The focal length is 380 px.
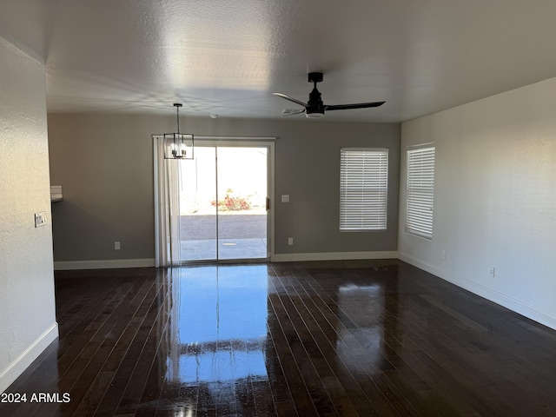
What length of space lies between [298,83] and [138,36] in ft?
5.65

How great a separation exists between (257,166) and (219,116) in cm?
108

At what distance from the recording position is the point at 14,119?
2.74 meters

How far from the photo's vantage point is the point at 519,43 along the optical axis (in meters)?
2.68

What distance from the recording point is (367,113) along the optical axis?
5590 millimetres

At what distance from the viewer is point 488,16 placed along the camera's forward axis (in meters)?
2.24

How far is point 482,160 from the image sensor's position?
4.61 meters

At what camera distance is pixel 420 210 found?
20.0ft

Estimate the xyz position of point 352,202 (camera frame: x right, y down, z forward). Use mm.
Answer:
(1318, -100, 6699)

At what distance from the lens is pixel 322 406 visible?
7.92ft

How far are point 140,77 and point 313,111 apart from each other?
169 cm

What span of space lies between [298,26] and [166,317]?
3043 millimetres

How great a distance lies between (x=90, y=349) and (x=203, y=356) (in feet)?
3.20

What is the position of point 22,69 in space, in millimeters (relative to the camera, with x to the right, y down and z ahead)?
(-1938, -1050, 2859)

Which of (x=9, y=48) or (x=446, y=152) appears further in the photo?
(x=446, y=152)

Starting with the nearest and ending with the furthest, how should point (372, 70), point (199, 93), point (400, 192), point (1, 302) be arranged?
point (1, 302)
point (372, 70)
point (199, 93)
point (400, 192)

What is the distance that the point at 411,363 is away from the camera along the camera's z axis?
296 centimetres

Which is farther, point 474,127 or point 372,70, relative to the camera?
point 474,127

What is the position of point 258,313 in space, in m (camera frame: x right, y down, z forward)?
(-0.21, 1.12, 4.05)

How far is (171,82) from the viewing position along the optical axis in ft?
12.4

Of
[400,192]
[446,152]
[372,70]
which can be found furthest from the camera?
[400,192]

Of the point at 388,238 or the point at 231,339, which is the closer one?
the point at 231,339

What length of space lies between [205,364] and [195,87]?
8.91ft
